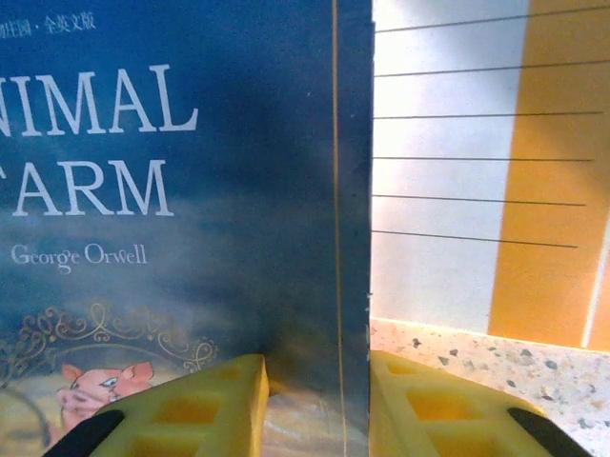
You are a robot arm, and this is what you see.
The surface at (x=34, y=186) is how far from the camera? Use a full sentence. -> The camera's distance to the surface at (x=34, y=186) comes out to 8.4 cm.
Can you tell how far the surface at (x=265, y=228) is from the camera? Use a full sentence. -> The picture puts the surface at (x=265, y=228) at a depth of 7.6 cm.
Give the range difference of the surface at (x=185, y=364) relative to the surface at (x=234, y=58). Use a full sentence. -> Along the optical axis, the surface at (x=185, y=364) is offset behind the surface at (x=234, y=58) by 2.7 cm.
What's the camera depth reading for the surface at (x=312, y=51)? Use a full sentence. -> The estimated depth of the surface at (x=312, y=51) from the camera is 6.4 cm.
how about the surface at (x=252, y=294), is it farther than 4.2 cm from the camera
Write 1 for yes and 0 for no. -> 1
From where this photo was taken, how far away is the surface at (x=122, y=284)? Use a full sentence. -> The distance between the lens and the surface at (x=122, y=284) is 8.8 cm.
